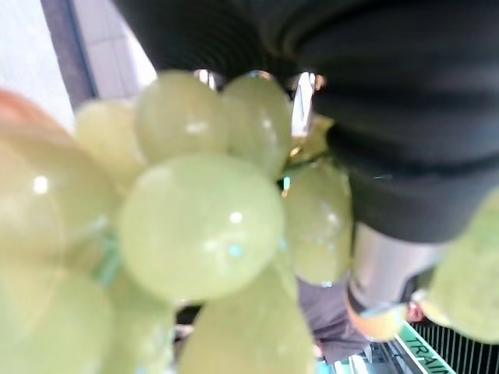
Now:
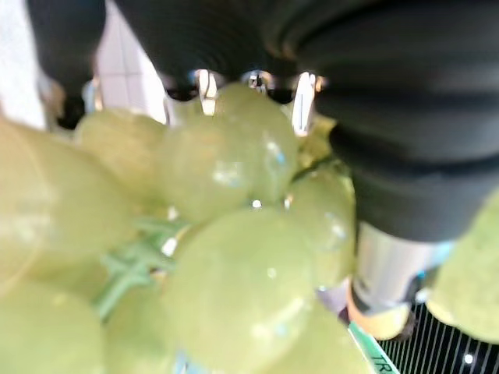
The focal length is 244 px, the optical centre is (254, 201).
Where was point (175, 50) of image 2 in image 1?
on the gripper
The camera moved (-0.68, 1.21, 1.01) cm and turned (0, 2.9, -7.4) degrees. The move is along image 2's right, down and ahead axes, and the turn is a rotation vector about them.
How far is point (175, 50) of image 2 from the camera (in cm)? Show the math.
Same point in image 1: it moves with the camera, so can't triangulate
Depth by eye: about 6.7 cm
